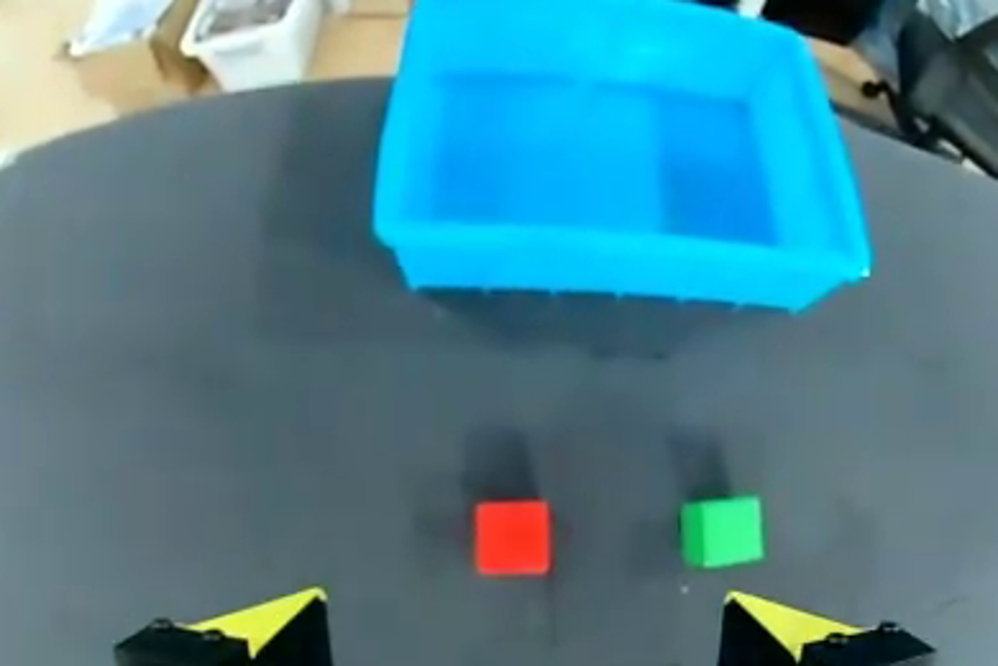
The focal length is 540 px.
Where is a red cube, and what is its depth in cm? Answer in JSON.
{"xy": [513, 536], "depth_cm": 22.5}
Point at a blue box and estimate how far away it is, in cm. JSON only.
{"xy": [620, 254], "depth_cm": 22.6}
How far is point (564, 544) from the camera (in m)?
0.255
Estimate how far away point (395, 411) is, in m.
0.261
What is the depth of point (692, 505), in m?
0.247
